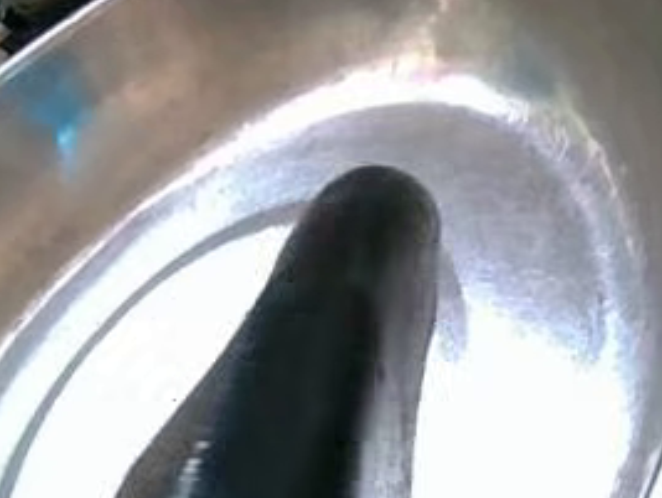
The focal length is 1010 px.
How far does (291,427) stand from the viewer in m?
0.07

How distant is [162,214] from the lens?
20.1 cm

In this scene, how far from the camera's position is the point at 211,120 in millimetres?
201

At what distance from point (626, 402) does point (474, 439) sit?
0.02 metres

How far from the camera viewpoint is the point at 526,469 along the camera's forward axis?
4.48 inches

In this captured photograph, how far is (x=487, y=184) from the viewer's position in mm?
145

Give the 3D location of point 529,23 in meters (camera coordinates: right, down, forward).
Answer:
(0.029, -0.033, 0.141)

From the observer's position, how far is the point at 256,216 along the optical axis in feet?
0.59

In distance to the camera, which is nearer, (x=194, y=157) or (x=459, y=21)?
(x=459, y=21)

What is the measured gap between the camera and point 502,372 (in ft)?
0.41

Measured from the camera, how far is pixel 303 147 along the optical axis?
18.2cm

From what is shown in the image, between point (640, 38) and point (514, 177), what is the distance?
34 millimetres

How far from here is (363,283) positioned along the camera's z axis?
79 millimetres

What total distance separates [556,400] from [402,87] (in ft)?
0.24

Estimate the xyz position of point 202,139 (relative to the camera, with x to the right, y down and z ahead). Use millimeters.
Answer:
(-25, -22, 202)

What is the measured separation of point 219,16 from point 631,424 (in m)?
0.12

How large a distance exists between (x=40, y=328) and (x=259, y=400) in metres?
0.15

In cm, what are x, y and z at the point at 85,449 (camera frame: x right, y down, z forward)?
(-3.9, 3.3, 17.3)

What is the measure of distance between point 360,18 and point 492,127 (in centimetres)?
3.9
